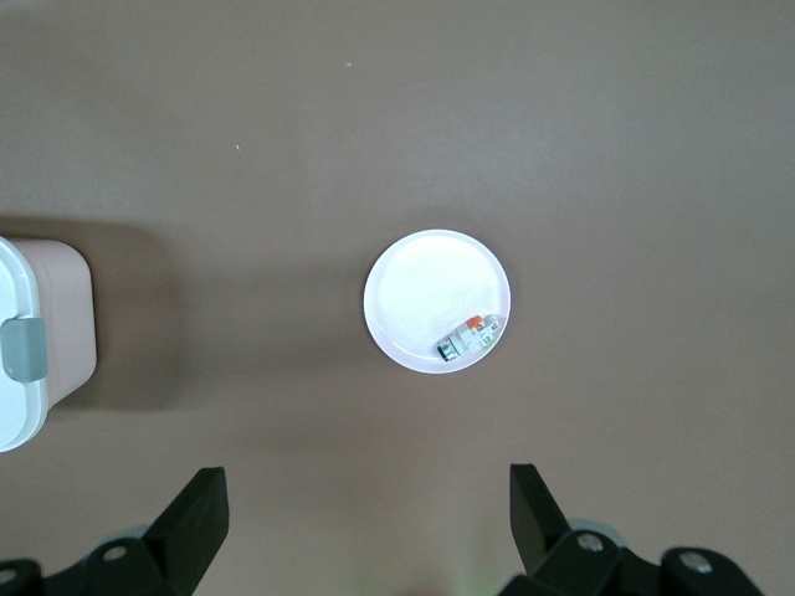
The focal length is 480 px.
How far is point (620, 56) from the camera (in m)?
0.57
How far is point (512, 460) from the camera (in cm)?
66.6
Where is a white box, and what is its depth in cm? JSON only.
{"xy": [26, 335], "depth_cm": 47.1}
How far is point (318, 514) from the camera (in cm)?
68.4
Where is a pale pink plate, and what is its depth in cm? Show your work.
Location: (421, 286)
Edge pixels: (363, 301), (511, 301)
Span in pixels = 511 - 363 = 148 px
True span: about 18.8 cm
Distance from the camera = focal length * true span / span in pixels = 480 * 18.8 / 148 = 61.0 cm
